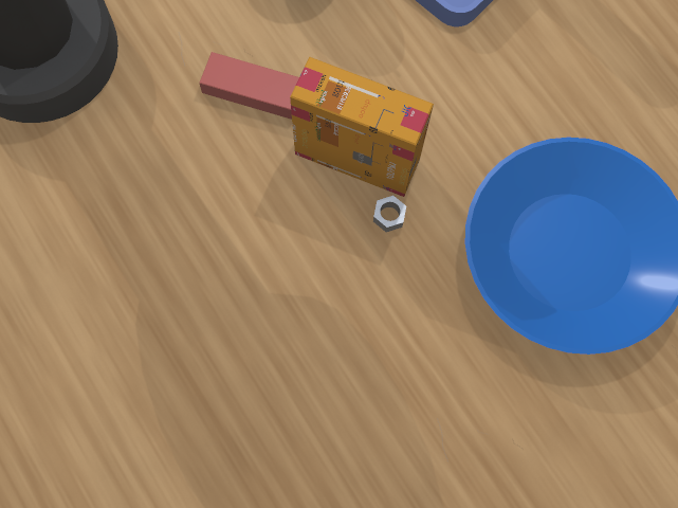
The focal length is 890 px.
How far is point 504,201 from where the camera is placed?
572 millimetres

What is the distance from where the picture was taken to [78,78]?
57.1 cm

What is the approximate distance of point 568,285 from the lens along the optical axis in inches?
22.24

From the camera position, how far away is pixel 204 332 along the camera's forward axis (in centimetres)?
55.7

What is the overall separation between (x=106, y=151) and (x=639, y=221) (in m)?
0.350

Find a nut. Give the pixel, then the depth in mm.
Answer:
(394,204), 577 mm

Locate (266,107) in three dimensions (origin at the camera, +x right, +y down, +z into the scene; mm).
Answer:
(-48, -97, 595)

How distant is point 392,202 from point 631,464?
217 millimetres

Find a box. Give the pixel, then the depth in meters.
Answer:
(359, 126), 0.513 meters

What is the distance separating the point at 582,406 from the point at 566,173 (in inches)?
5.90

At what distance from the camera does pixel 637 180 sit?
0.570 meters

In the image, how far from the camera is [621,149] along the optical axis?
0.571 metres

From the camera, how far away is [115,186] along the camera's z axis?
58.5cm

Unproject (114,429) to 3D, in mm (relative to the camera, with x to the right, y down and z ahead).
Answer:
(-136, 106, 539)

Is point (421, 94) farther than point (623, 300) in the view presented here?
Yes

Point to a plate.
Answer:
(578, 246)

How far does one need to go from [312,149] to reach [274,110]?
0.045 m

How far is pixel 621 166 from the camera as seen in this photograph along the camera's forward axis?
57.2 cm

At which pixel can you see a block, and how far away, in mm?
(249, 85), 591 mm
